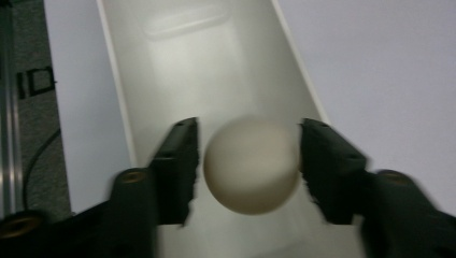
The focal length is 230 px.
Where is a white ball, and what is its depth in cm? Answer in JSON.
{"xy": [252, 163], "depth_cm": 8.9}
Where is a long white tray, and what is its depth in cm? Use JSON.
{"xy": [177, 70], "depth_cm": 21.7}
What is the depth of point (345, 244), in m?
0.182
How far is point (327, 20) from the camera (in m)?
0.230
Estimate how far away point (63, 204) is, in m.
0.823
